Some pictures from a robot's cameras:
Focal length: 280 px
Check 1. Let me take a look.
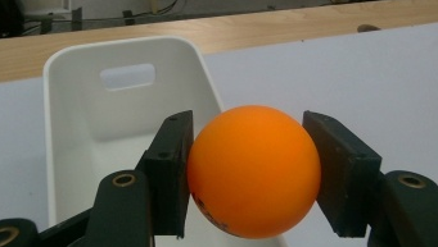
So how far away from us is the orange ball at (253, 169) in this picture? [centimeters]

7.9cm

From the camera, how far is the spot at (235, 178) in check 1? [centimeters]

7.9cm

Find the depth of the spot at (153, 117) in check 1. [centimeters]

25.3cm

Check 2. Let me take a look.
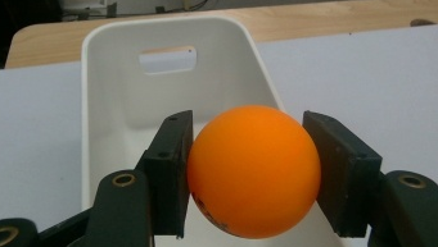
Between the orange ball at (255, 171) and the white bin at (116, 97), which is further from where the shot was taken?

The white bin

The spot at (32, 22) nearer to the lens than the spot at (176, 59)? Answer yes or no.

No

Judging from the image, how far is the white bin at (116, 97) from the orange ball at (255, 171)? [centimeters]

15.8cm

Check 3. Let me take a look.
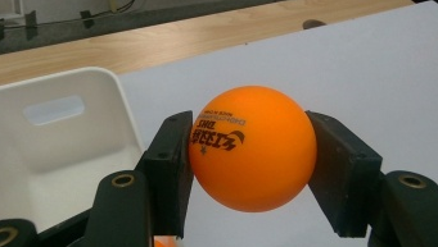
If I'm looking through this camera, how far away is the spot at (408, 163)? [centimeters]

29.9cm

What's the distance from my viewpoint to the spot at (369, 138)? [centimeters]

31.3cm

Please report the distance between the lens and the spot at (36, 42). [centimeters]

135.1cm

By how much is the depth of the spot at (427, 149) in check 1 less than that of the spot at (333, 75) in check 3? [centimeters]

7.7cm

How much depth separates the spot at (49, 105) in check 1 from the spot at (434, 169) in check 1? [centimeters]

11.8cm

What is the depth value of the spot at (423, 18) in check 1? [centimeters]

49.3cm

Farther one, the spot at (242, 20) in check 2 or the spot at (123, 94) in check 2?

The spot at (242, 20) in check 2

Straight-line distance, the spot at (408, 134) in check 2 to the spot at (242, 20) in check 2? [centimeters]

25.0cm

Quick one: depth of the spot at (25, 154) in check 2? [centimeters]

22.8cm

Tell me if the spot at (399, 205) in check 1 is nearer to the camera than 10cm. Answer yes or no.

Yes

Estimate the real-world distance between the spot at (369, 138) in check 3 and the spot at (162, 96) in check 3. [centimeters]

23.9cm

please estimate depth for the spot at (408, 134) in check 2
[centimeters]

26.1cm

